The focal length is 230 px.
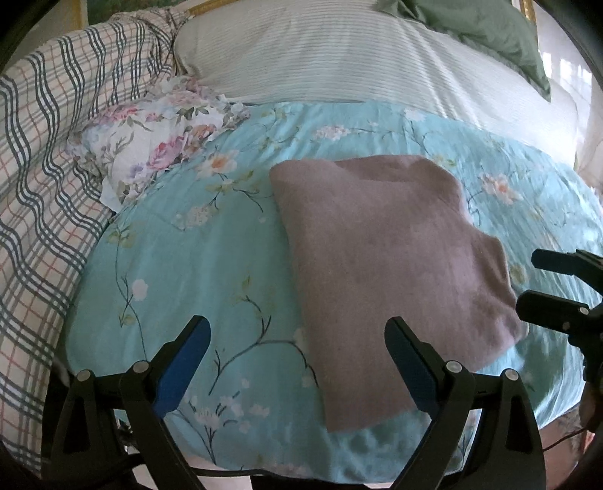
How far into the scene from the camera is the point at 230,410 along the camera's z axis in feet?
0.534

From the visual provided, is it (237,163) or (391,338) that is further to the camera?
(237,163)

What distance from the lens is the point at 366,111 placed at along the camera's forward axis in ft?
1.568

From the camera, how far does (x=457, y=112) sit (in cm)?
45.1

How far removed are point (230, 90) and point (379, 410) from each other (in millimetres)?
752

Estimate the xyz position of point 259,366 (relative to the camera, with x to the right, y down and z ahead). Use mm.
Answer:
(-32, 98, 185)

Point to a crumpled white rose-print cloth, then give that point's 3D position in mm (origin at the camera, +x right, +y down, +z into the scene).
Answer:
(150, 143), at (-312, -235, 386)

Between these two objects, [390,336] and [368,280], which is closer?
[390,336]

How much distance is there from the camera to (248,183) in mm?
363

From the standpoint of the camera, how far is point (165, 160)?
43.0 centimetres

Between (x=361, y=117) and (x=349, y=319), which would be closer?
(x=349, y=319)

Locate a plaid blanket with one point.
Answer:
(49, 169)

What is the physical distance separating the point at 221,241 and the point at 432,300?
0.811 ft

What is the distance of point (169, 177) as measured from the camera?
1.367 feet

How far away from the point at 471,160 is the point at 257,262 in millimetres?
495

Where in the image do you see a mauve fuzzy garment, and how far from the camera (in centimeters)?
(381, 271), 18.8 centimeters

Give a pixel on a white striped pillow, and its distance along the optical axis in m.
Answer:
(339, 56), 0.422 m

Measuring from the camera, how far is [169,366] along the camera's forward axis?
6.9cm

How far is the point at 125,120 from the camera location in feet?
1.105

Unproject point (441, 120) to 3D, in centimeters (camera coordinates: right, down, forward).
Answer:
(38.9, -35.8, 46.3)

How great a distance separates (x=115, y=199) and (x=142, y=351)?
1.098 feet

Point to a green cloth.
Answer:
[490, 34]

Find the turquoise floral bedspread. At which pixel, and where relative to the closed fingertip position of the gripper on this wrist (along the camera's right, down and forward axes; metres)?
(181, 264), offset (-0.145, -0.022, 0.138)
